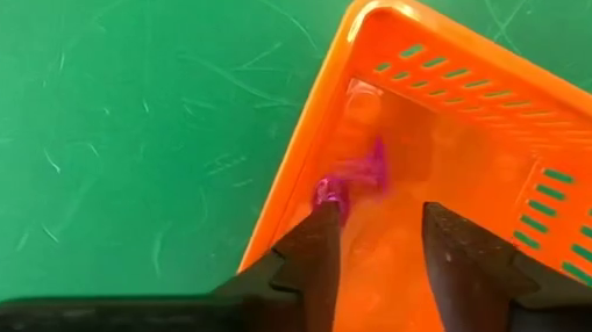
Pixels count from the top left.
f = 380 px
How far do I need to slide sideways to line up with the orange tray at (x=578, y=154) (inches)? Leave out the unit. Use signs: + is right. 2.7
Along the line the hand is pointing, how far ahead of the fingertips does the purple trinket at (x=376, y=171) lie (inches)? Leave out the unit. 1.5
